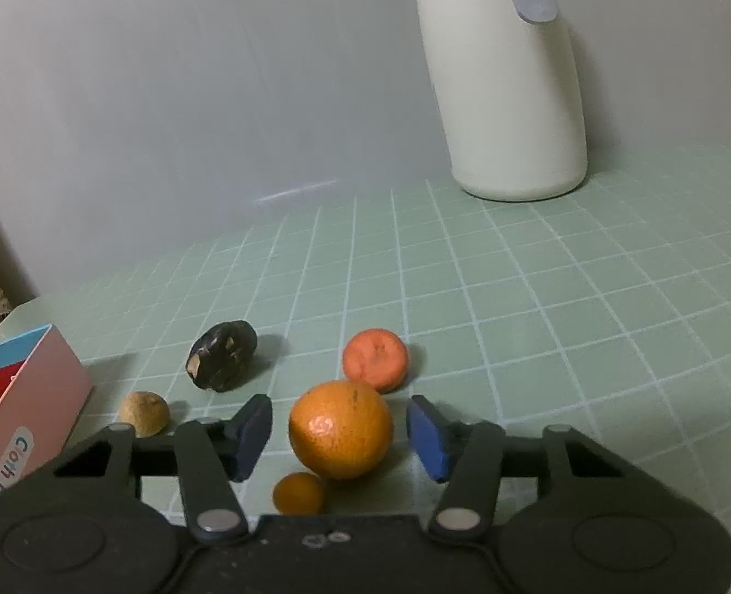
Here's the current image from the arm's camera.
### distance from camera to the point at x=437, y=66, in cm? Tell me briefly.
The z-distance from the camera to the point at x=437, y=66 is 28.8 centimetres.

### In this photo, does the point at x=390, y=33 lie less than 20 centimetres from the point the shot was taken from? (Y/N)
N

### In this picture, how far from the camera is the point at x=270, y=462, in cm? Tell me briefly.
From the viewpoint of this photo, the point at x=270, y=462 is 16.8 centimetres away.

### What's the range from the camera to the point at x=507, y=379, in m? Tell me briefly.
The point at x=507, y=379 appears at a camera distance of 0.173 metres.

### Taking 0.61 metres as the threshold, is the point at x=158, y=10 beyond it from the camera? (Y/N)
N

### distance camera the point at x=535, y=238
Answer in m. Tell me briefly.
In camera coordinates, the point at x=535, y=238 has a depth of 0.265 metres.

